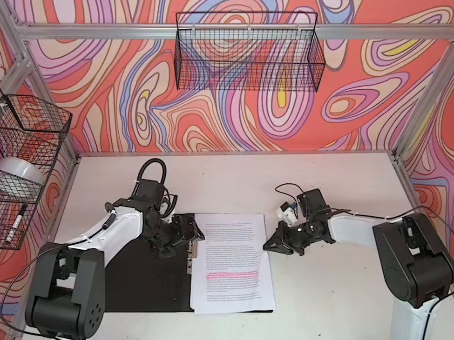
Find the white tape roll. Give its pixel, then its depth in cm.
(15, 177), 70.8 cm
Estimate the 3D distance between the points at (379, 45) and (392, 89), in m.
0.168
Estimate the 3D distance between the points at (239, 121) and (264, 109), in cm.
9.8
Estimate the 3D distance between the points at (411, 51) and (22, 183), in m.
1.088
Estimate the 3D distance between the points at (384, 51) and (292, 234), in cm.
60.7
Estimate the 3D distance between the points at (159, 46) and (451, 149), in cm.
90.6
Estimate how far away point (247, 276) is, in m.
0.926
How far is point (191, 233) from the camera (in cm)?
83.3
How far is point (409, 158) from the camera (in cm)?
123.5
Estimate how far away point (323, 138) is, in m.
1.235
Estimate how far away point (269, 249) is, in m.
0.949
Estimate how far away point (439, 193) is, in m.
1.063
